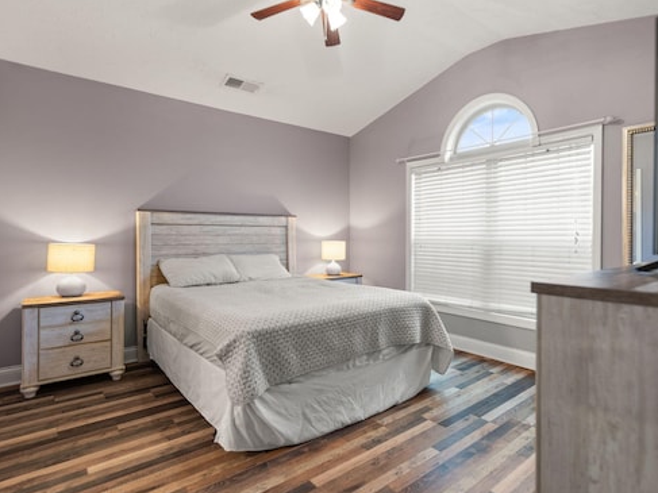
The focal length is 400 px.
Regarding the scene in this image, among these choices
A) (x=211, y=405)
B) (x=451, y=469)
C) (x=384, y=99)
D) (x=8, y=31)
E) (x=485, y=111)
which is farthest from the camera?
(x=384, y=99)

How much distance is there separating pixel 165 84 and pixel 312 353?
284cm

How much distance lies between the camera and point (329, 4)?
2216mm

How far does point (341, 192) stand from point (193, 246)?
193cm

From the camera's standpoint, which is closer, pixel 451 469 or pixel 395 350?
pixel 451 469

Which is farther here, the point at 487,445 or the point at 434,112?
the point at 434,112

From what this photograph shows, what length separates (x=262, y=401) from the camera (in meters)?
2.13

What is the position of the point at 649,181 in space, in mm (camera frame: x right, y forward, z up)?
(2229, 2592, 450)

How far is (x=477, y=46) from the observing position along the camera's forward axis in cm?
351

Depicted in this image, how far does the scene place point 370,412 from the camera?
2.53m

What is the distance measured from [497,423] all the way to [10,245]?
12.2 ft

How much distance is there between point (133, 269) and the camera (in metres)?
3.75

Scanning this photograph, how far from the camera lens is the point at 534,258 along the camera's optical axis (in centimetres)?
328

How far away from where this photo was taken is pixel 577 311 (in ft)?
2.71

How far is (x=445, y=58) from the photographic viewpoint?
12.2ft

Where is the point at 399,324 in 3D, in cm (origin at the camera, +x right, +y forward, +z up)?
(48, 267, -53)

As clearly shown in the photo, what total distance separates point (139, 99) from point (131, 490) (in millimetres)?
3161

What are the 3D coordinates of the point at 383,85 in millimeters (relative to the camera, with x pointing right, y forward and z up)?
(570, 4087, 1660)

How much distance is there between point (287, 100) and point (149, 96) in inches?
49.7

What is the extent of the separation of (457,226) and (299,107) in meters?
2.09

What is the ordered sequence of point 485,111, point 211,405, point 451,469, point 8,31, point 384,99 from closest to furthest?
point 451,469, point 211,405, point 8,31, point 485,111, point 384,99

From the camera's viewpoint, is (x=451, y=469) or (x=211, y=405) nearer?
(x=451, y=469)

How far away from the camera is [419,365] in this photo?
9.29 feet
